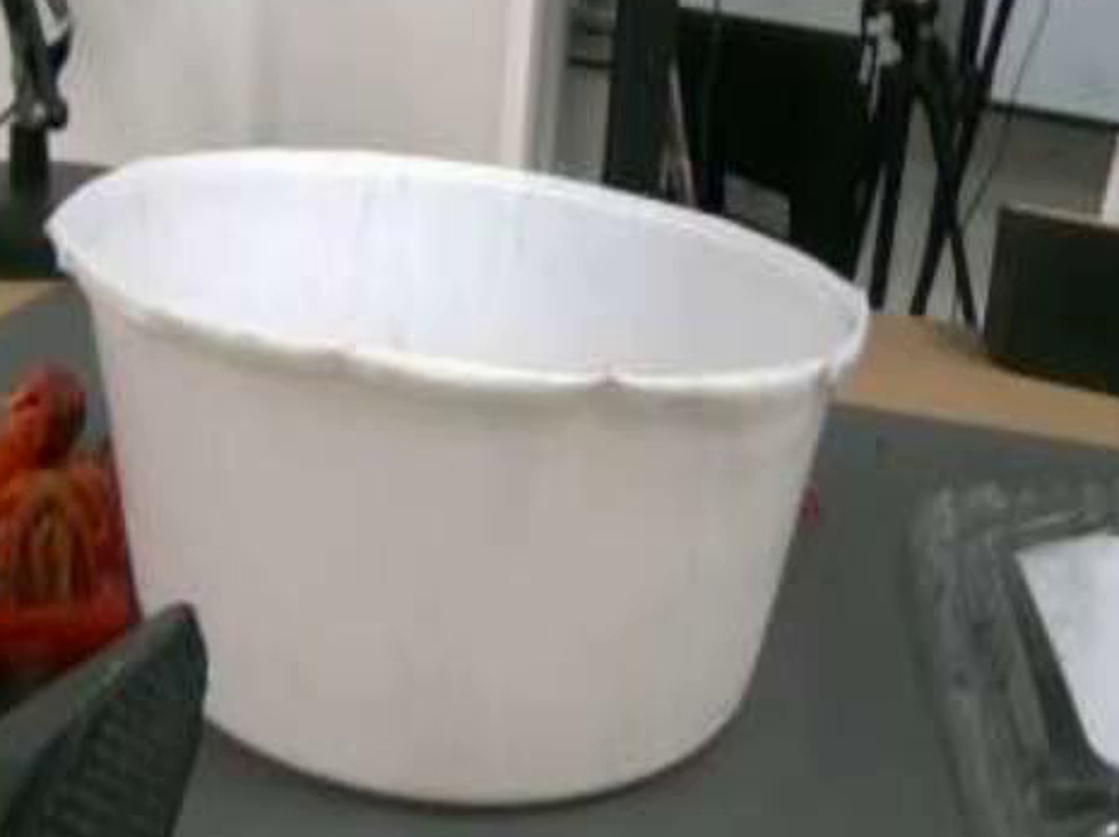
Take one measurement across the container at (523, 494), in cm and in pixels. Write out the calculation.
True size ~ 17.2 cm
Edge pixels: (111, 426), (790, 539)
Apparent size = sqrt((790 - 111)**2 + (539 - 426)**2) = 688 px
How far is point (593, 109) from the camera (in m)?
1.820
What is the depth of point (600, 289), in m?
0.438
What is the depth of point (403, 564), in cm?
25.8
